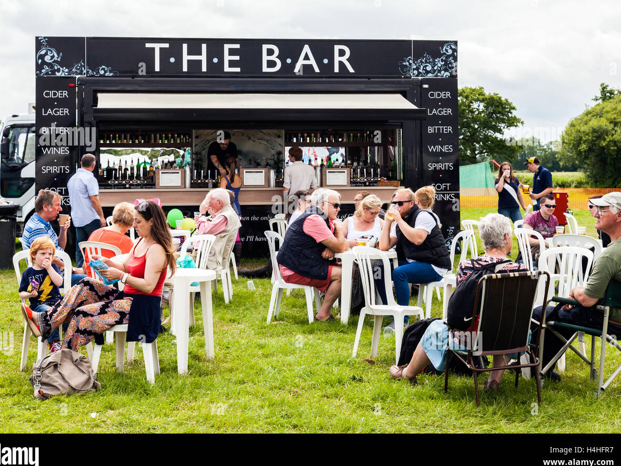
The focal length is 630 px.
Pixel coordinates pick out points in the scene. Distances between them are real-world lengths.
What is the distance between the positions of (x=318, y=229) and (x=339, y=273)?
0.51 m

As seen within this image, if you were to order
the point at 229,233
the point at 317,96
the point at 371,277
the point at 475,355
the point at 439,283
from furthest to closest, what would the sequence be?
1. the point at 317,96
2. the point at 229,233
3. the point at 439,283
4. the point at 371,277
5. the point at 475,355

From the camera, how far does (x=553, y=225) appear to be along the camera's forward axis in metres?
6.77

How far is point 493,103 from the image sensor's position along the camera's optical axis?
39.6 meters

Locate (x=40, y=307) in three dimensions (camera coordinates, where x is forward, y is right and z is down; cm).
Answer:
(432, -185, 51)

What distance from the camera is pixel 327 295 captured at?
5.95 metres

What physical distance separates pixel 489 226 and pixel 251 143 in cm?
745

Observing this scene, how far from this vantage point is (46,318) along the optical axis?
13.3 ft

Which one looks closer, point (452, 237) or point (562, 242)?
point (562, 242)

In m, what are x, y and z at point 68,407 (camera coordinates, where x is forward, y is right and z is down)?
(3.64, -1.39, 1.01)

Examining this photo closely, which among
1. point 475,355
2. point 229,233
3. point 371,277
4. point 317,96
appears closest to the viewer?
point 475,355

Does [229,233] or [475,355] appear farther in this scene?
[229,233]

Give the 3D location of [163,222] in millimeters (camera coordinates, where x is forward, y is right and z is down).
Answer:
(3988, -929, -64)

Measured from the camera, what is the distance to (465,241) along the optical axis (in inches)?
258

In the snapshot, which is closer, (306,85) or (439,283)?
(439,283)

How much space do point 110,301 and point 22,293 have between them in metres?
0.67

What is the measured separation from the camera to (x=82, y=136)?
9188 millimetres

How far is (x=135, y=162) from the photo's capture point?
10384 mm

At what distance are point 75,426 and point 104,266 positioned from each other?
1002 mm

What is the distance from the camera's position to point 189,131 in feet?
34.7

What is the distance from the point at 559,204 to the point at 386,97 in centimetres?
298

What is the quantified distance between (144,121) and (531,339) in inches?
261

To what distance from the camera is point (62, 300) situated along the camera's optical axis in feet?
13.2
